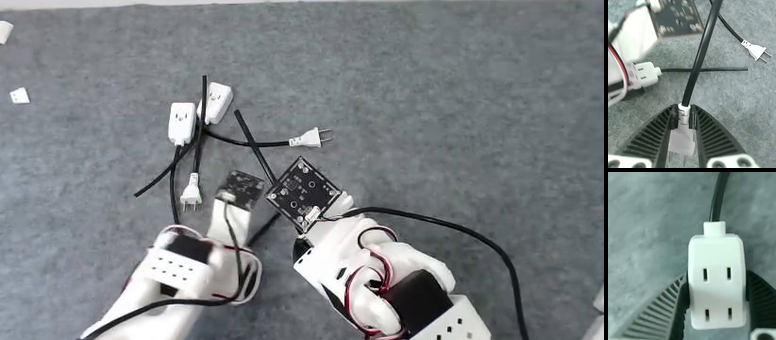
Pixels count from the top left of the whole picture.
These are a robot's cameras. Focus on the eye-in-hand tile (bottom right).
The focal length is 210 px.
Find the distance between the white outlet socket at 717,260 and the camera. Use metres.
Around 0.095 m.
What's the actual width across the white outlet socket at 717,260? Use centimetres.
It's about 2.7 cm across.
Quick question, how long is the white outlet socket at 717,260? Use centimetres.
close to 5.2 cm
